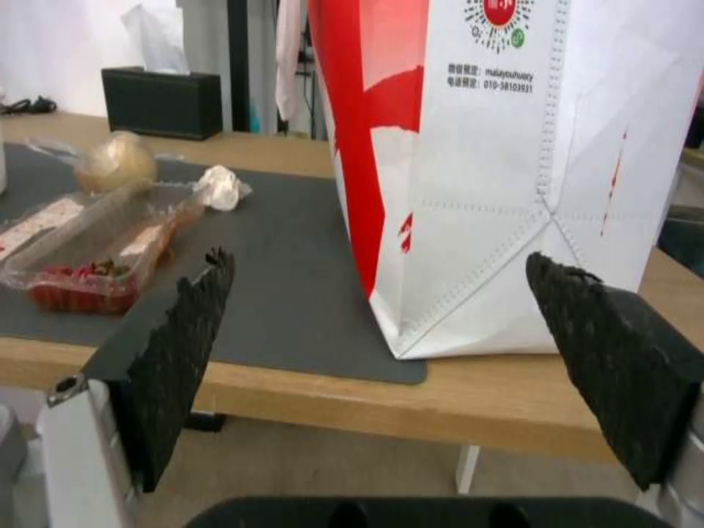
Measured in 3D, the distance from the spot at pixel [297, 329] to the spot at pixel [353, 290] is 3.0 in.
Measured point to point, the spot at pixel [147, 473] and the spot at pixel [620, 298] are 4.7 in apart.
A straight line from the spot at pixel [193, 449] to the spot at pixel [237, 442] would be 5.2 in long.
